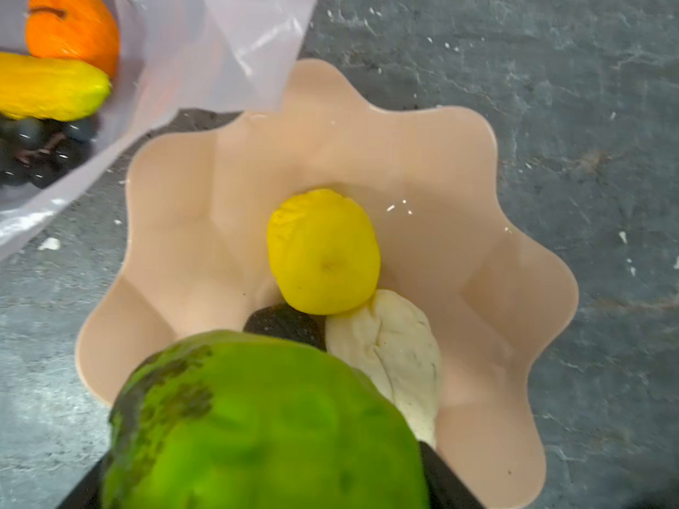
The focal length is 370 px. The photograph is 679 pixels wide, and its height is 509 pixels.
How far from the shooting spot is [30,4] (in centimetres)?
18.8

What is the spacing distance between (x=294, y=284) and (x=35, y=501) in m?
0.213

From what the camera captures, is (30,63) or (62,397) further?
(62,397)

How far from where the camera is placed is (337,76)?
20.0 centimetres

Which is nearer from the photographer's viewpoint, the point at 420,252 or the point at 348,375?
the point at 348,375

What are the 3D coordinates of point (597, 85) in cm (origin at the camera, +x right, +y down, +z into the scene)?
(19.2, -12.2, 31.8)

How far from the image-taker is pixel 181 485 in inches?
2.25

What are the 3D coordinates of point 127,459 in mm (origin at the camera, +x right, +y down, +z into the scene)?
(-39, 35, 61)

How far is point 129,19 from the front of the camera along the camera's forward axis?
0.235 m

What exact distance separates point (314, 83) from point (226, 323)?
0.476 ft

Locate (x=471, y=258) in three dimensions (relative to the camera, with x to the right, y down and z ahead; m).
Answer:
(0.078, 0.002, 0.246)

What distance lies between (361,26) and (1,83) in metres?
0.239

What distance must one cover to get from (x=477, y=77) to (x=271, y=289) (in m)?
0.214

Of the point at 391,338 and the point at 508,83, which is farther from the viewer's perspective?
the point at 508,83

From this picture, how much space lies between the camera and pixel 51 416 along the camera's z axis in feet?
0.683

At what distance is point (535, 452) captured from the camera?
212 millimetres

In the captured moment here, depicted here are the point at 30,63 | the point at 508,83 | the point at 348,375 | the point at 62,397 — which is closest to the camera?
the point at 348,375

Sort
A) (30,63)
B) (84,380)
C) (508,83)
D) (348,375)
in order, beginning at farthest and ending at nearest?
(508,83), (30,63), (84,380), (348,375)

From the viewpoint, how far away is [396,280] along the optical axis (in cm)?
26.1

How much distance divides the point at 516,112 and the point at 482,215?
0.369ft

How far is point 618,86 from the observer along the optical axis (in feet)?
1.058

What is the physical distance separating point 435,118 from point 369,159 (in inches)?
1.67

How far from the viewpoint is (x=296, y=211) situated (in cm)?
19.8
